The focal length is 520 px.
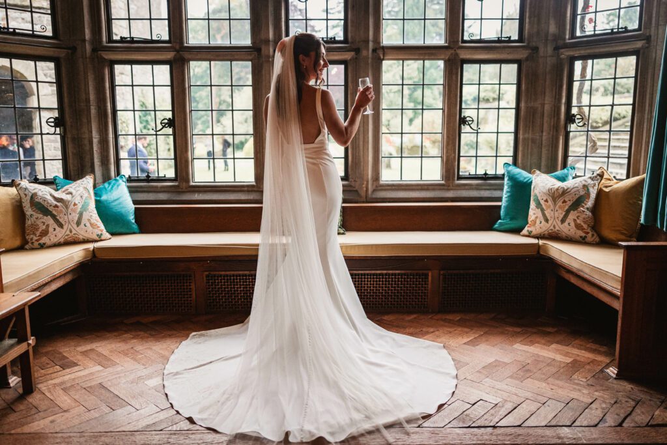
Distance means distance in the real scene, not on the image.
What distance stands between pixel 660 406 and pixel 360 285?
216 centimetres

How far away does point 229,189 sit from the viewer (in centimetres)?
502

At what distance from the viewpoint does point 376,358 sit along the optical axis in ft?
10.2

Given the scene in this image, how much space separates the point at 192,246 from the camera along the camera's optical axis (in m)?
4.13

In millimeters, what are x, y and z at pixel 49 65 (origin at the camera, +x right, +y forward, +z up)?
(-2535, 4676, 1400)

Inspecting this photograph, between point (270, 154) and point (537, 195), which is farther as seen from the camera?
point (537, 195)

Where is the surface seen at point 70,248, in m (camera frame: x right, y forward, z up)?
(-2.00, 3.98, -0.20)

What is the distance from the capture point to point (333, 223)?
10.3 ft

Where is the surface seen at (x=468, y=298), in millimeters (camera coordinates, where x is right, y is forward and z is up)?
(1096, 4254, -618)

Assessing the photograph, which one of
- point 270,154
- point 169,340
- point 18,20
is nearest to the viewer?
point 270,154

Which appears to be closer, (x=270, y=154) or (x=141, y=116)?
(x=270, y=154)

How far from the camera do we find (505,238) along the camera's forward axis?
426 centimetres

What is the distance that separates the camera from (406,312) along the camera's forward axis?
4238 mm

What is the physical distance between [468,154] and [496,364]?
242 cm

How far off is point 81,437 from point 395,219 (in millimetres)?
3074

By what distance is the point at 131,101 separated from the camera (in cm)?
494

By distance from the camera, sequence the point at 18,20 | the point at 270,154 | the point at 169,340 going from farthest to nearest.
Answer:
the point at 18,20, the point at 169,340, the point at 270,154

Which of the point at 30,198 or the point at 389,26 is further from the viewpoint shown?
the point at 389,26

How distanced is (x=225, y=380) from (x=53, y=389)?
96cm

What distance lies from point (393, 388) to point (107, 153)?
3.56 metres

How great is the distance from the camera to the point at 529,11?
4.78 meters

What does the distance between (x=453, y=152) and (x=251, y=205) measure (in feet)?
6.49

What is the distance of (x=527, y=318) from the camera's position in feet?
13.4
